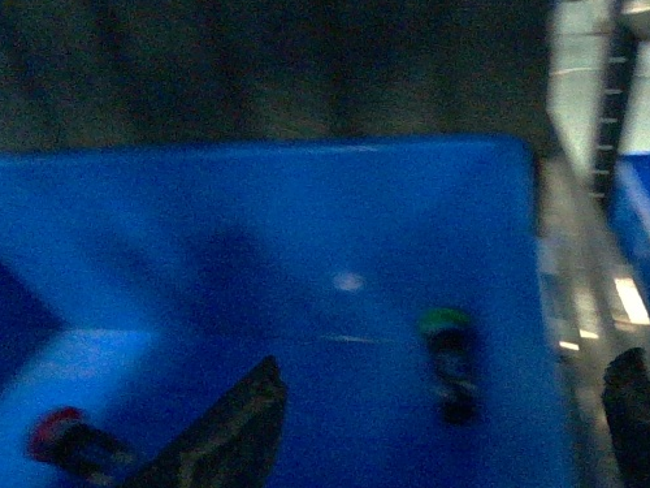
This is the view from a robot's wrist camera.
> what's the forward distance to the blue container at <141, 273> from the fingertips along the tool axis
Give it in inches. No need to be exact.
About 11 inches.
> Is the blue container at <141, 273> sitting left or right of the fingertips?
Left.
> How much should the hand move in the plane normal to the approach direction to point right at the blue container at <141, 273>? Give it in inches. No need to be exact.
Left: 8 inches, then down: 6 inches.
